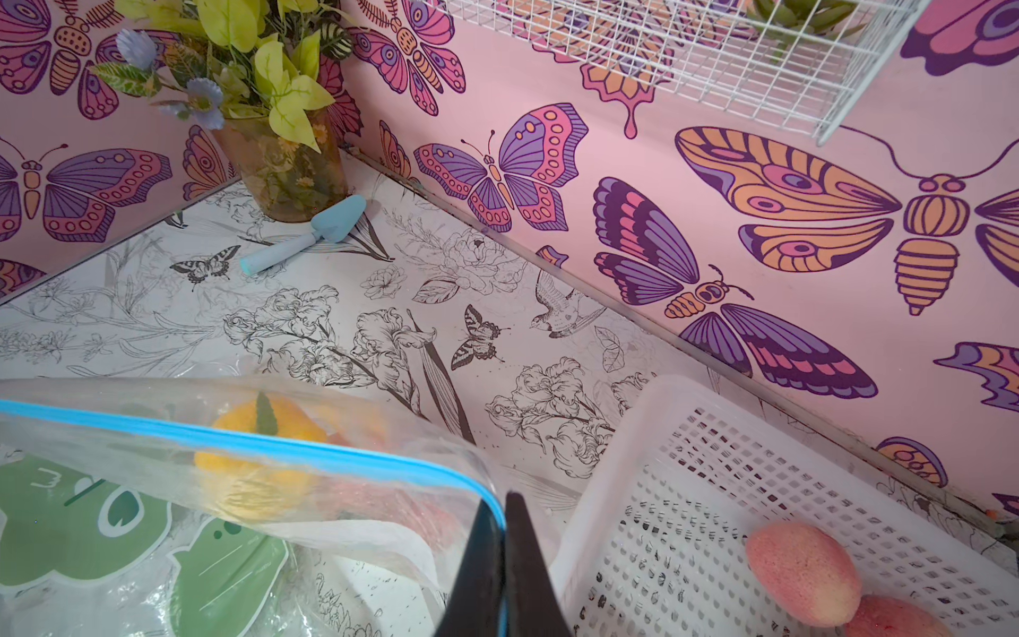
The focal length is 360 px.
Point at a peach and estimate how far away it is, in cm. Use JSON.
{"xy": [801, 565], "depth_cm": 29.2}
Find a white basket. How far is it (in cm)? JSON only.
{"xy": [702, 474], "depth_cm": 37.7}
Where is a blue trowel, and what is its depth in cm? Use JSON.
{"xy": [334, 222], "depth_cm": 55.9}
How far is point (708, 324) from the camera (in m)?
0.474
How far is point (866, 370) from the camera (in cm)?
39.0
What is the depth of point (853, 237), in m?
0.326
